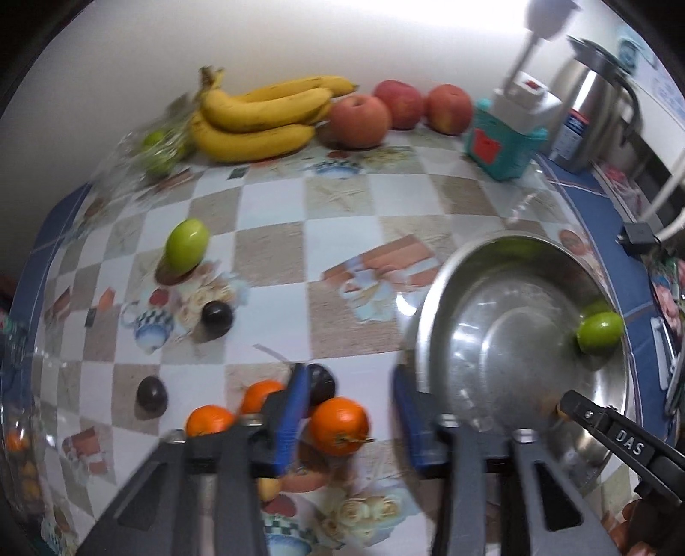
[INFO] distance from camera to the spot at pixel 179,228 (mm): 189
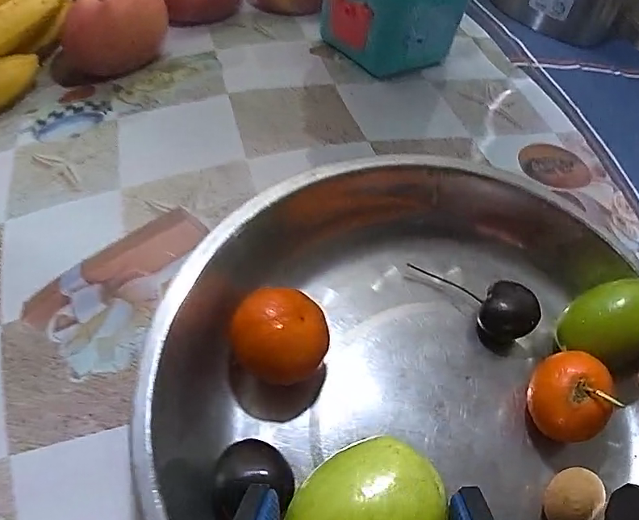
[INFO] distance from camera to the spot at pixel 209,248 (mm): 187
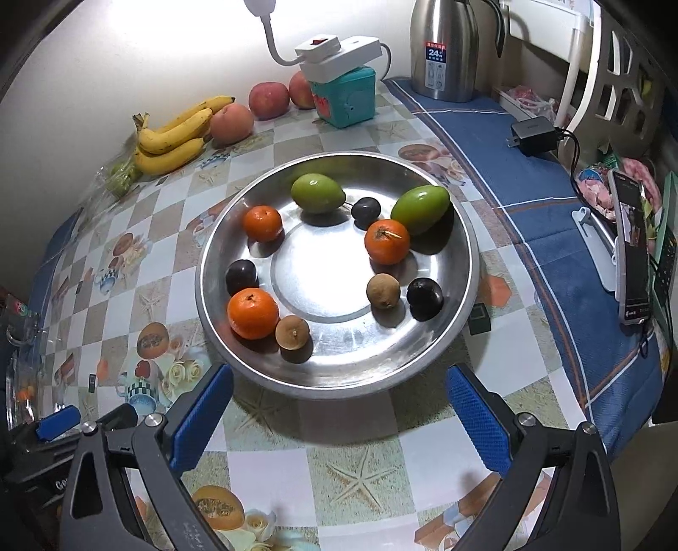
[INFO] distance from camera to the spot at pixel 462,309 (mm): 160
